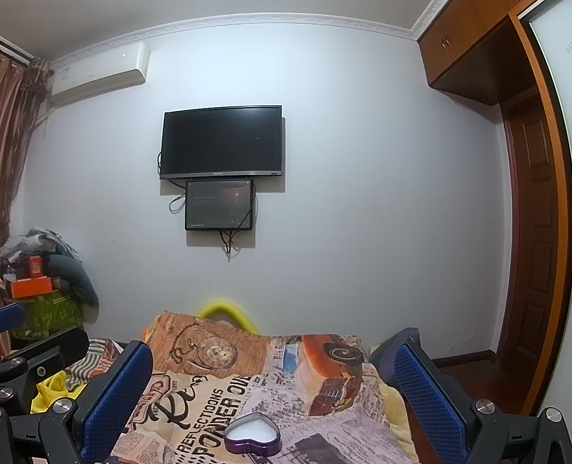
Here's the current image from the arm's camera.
[request] How far does the purple heart-shaped tin at pixel (252,434) sit from the newspaper-print bedspread at pixel (187,435)?
[A] 0.09 m
[B] 0.13 m
[reply] [B]
[request] Depth to the purple heart-shaped tin at pixel (252,434), please.
[A] 1.64 m
[B] 0.42 m
[C] 0.83 m
[reply] [B]
[request] Camera-to-newspaper-print bedspread at pixel (187,435) range?
[A] 0.41 m
[B] 0.75 m
[reply] [A]
[request] Estimate depth: pixel (126,341).
[A] 0.37 m
[B] 0.79 m
[C] 1.65 m
[D] 0.18 m
[reply] [C]
[request] Quick sanity check: pixel (431,256) more than 0.96 m out from the camera?
[A] Yes
[B] No
[reply] [A]
[request] In terms of depth, which comes first from the camera: pixel (128,355) or pixel (143,64)?
[A] pixel (128,355)
[B] pixel (143,64)
[reply] [A]
[request] Depth estimate for pixel (165,199), please.
[A] 3.21 m
[B] 1.68 m
[reply] [B]
